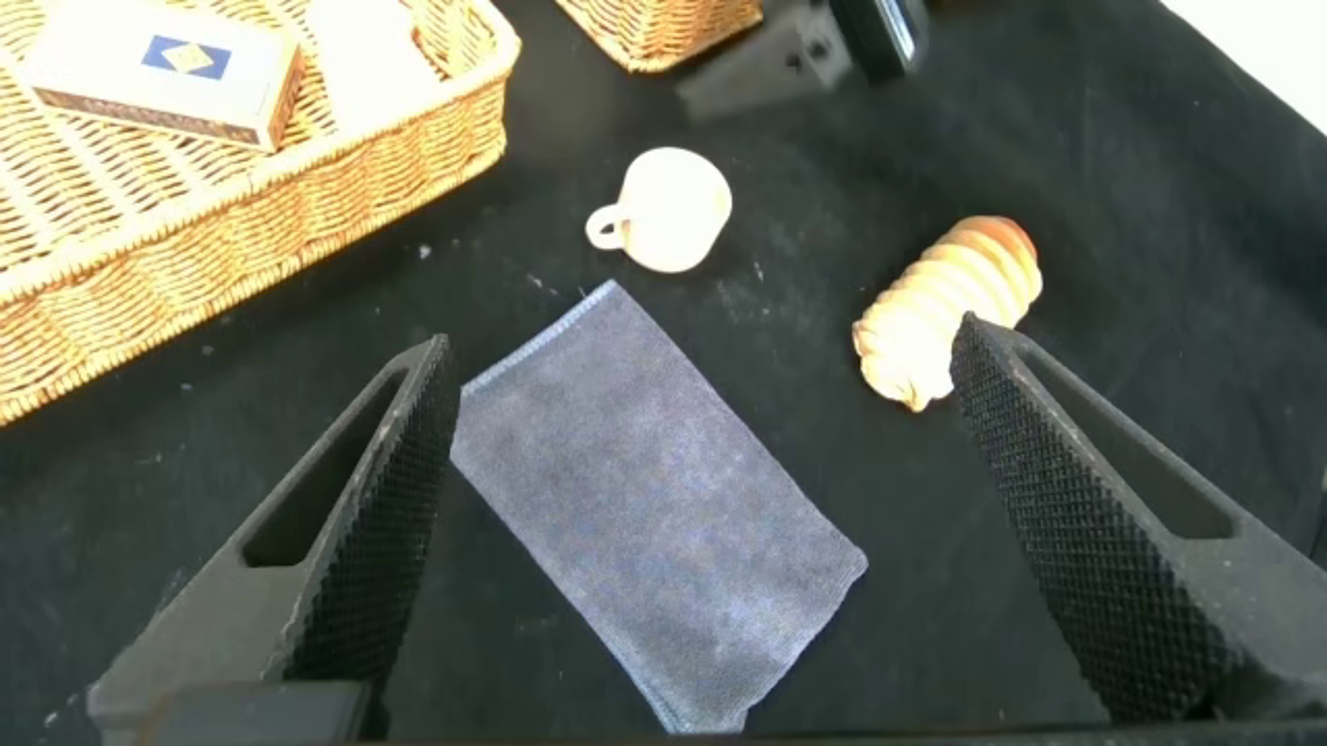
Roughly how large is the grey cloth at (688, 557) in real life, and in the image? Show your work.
True size ≈ 17.8 cm
Edge pixels: (510, 357), (789, 669)
Size in the image = sqrt((789 - 510)^2 + (669 - 357)^2) = 419 px
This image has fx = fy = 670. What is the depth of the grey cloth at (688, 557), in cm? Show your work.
Depth = focal length * true size / size in the image = 670 * 17.8 / 419 = 28.5 cm
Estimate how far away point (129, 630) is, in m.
0.233
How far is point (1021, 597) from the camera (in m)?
0.325
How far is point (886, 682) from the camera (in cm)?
28.9
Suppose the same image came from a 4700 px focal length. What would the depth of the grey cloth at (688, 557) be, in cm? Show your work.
Depth = focal length * true size / size in the image = 4700 * 17.8 / 419 = 199.7 cm
